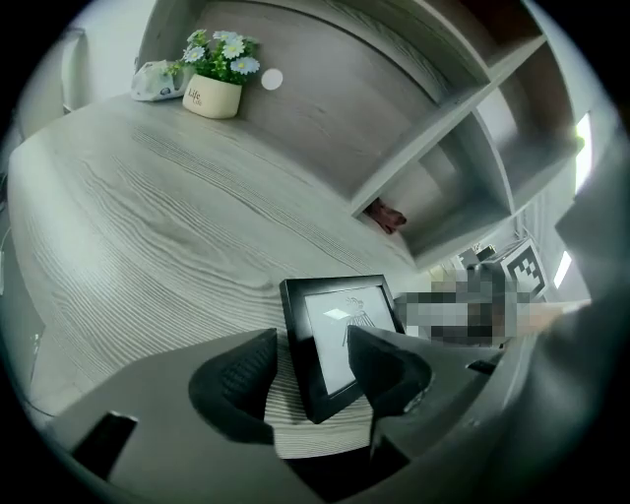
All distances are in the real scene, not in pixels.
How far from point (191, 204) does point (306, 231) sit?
0.422 feet

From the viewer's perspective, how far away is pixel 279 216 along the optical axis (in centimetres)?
16.9

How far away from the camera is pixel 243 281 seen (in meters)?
0.111

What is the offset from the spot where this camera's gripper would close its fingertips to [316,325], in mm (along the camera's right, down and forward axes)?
(-7, 6, 2)

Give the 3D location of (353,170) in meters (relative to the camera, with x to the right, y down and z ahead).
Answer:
(0.094, -0.196, 0.325)

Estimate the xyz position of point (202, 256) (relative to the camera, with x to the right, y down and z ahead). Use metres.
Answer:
(-0.089, 0.004, 0.101)

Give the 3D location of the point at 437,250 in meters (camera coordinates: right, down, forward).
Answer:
(0.322, -0.003, 0.324)

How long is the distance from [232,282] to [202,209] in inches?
3.08

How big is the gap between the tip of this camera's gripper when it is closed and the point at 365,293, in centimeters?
7.7

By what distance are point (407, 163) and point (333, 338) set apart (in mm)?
251

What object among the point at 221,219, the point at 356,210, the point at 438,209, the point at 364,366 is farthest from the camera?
the point at 438,209

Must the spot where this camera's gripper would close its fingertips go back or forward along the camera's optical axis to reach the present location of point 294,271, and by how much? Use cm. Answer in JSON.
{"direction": "forward", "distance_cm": 3.3}

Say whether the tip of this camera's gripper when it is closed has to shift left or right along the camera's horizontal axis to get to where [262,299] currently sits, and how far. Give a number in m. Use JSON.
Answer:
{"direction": "left", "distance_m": 0.050}

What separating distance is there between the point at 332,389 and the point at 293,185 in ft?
0.827

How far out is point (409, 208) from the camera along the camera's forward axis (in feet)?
1.185

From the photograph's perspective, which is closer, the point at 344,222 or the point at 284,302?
the point at 284,302

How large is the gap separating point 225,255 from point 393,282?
0.251 m

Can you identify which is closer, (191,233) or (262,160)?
(191,233)

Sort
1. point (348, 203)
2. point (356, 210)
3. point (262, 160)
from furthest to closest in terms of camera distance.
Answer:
point (348, 203), point (356, 210), point (262, 160)

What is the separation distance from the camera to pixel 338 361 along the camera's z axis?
0.340 ft

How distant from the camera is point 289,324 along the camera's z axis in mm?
106

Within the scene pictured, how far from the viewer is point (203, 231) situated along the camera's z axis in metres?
0.110

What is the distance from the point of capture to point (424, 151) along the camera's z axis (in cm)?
16.3

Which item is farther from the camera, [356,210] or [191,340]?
[356,210]

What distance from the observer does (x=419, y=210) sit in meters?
0.356

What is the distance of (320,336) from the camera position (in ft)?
0.357

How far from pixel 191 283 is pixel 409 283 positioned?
35.3cm
